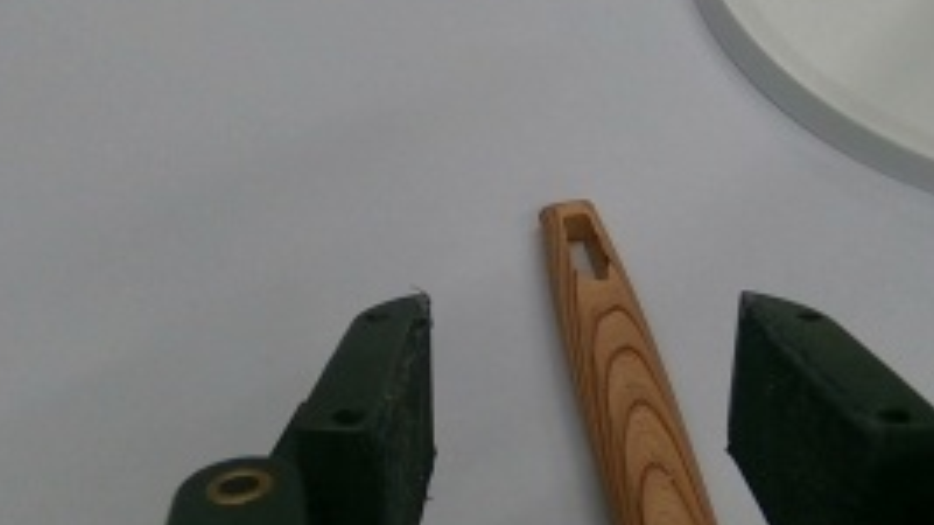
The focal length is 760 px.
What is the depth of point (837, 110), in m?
0.229
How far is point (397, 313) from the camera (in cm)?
10.3
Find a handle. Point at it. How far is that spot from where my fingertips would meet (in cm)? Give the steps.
Where the fingertips would meet: at (568, 362), depth ≈ 11.4 cm
Handle: at (631, 411), depth ≈ 16.9 cm
Forward = object depth - fingertip depth = 16.9 - 11.4 = 5.5 cm
Right of the fingertips ≈ 1.9 cm
Down from the fingertips ≈ 1.5 cm
Straight-line distance = sqrt(forward^2 + right^2 + down^2) = sqrt(5.5^2 + 1.9^2 + 1.5^2) = 6.0 cm
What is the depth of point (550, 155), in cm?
22.5
